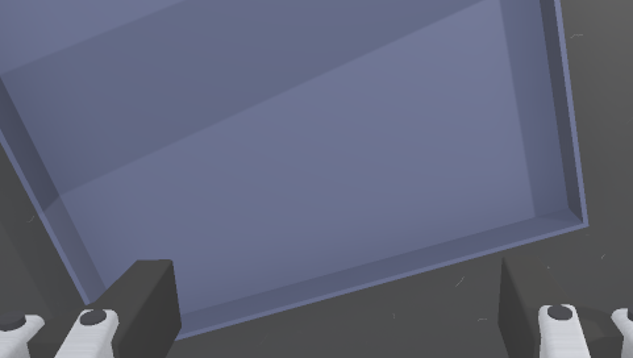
**Question:** Estimate the distance from the camera to the spot at pixel (266,288). Measure in centimetres. A rough figure will do. Number only.
**Answer:** 40

**Question:** I want to know how far the tray at pixel (265,67) is from the camera. Measure in centimetres. A rough figure will do. Number only.
**Answer:** 35

**Question:** Tell me the distance from the viewpoint to the spot at pixel (163,88). Measure in centimetres. A rough figure will do. Number only.
**Answer:** 36

**Question:** How far does the spot at pixel (161,166) sit from the tray at pixel (265,67)? Measure in centimetres. A rough figure will do. Number only.
**Answer:** 9

**Question:** Could you estimate how far the spot at pixel (334,242) is from the camera? Measure in centimetres. A rough figure will do. Number only.
**Answer:** 39

